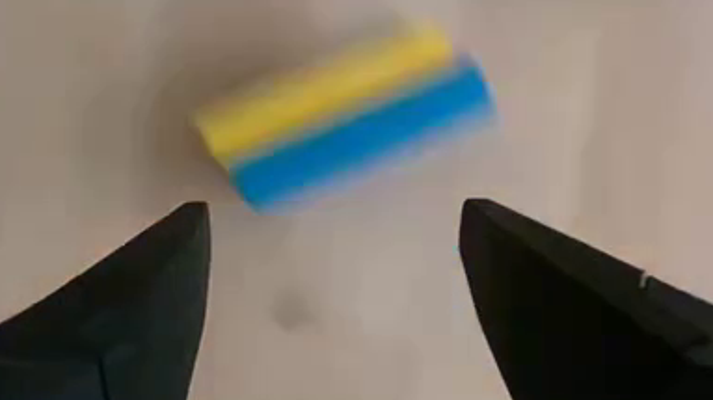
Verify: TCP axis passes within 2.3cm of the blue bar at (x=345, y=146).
Yes
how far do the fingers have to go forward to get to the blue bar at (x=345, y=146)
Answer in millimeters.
61mm
